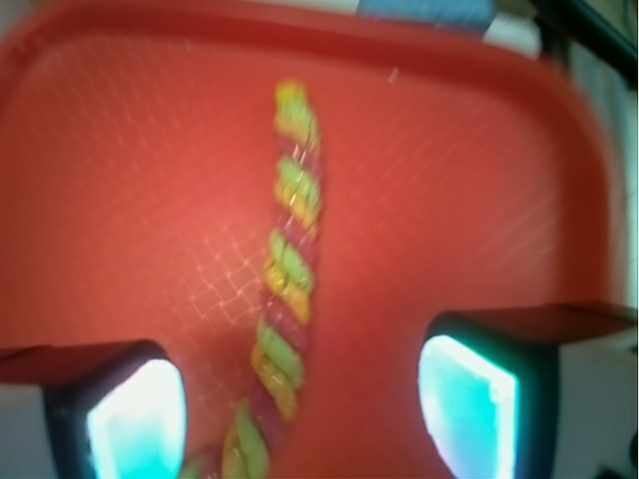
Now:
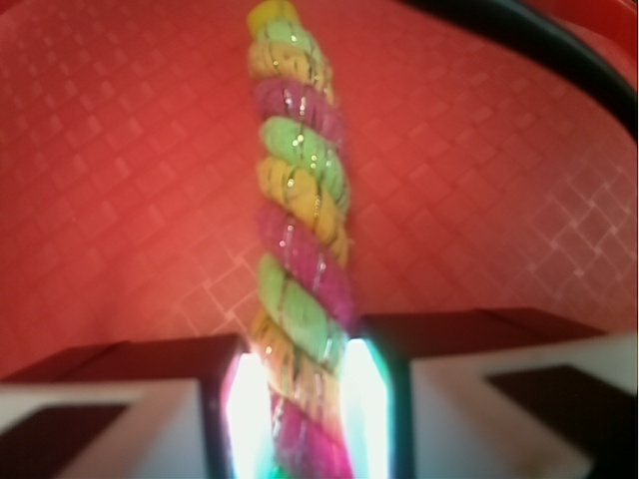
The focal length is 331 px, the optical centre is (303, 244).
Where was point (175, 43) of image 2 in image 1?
[214, 98]
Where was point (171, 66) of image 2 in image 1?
[211, 114]
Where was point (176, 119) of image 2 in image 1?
[214, 148]
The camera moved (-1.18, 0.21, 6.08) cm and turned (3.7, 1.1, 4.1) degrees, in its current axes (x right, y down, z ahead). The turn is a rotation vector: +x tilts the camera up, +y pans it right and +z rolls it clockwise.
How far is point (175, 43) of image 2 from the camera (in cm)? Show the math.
Match in image 1: (214, 98)
Lens distortion: too large to triangulate
Depth by eye: about 8.5 cm
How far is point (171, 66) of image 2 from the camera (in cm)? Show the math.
Match in image 1: (211, 114)
Lens distortion: too large to triangulate
Depth by eye: about 8.3 cm
